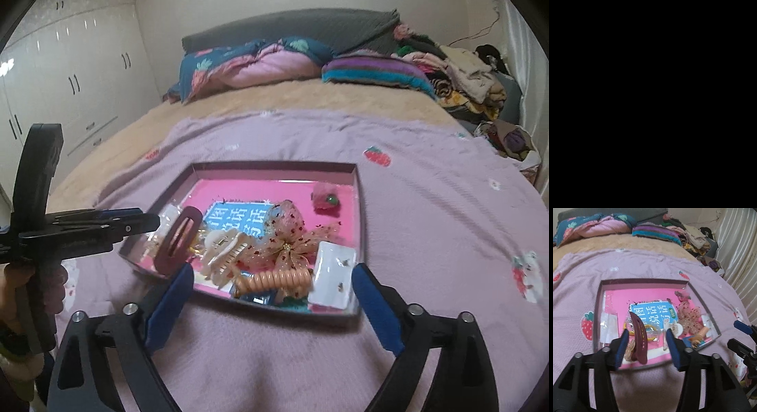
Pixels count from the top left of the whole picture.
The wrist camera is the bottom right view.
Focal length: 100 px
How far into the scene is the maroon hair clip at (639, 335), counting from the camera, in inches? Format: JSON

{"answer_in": 6.8}

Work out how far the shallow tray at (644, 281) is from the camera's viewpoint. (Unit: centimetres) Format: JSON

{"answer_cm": 28.6}

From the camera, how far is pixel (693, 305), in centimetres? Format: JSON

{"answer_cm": 31.8}

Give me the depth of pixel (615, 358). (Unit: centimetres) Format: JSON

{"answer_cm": 6.5}

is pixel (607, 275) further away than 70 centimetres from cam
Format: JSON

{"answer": false}

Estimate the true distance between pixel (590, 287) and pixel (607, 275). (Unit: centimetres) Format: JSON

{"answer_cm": 7.9}

